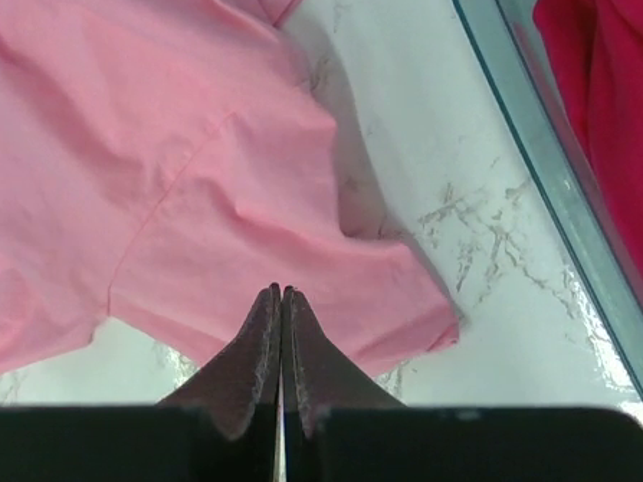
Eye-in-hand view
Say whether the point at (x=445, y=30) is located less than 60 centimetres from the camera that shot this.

Yes

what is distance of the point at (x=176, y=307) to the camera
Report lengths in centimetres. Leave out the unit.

31.9

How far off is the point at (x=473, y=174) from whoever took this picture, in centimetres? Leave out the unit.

27.3

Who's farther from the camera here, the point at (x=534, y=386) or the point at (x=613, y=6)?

point at (x=534, y=386)

